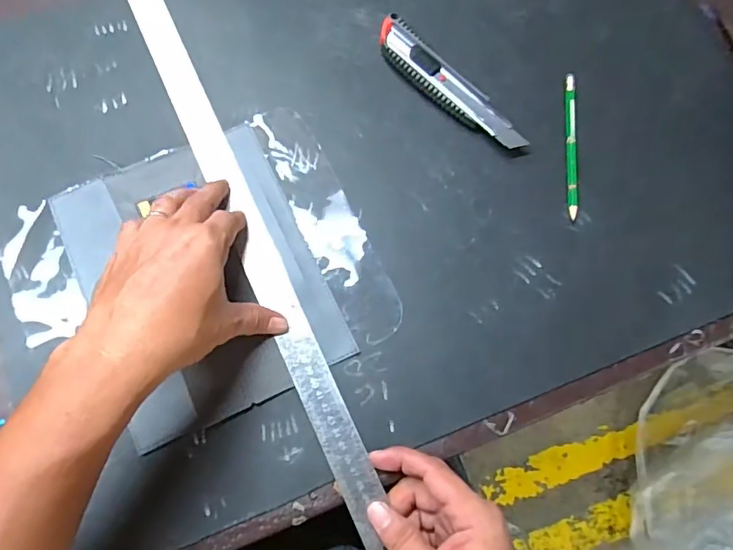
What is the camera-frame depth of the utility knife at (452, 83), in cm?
45.1
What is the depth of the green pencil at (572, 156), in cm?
44.3
